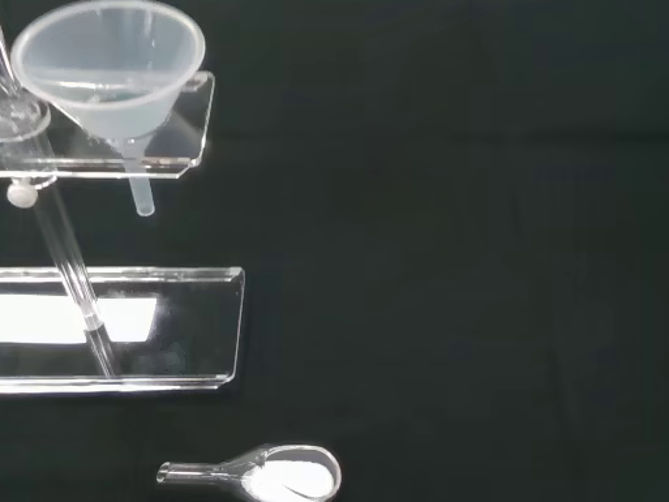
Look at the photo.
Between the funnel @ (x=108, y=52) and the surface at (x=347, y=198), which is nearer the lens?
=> funnel @ (x=108, y=52)
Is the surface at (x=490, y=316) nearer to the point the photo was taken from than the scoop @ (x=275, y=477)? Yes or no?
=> No.
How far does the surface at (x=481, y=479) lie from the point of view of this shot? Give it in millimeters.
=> 481
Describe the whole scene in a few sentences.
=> A clear plastic stand is on the left, with a translucent funnel set in its upper shelf. A small clear scoop holding a white substance lies near the bottom of the view. The background is a plain black surface, and the right side is empty.
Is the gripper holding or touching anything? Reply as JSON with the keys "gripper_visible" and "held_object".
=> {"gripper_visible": false, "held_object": null}
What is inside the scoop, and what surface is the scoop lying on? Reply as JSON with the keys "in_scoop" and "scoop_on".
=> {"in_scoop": "white substance", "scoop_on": "black surface"}
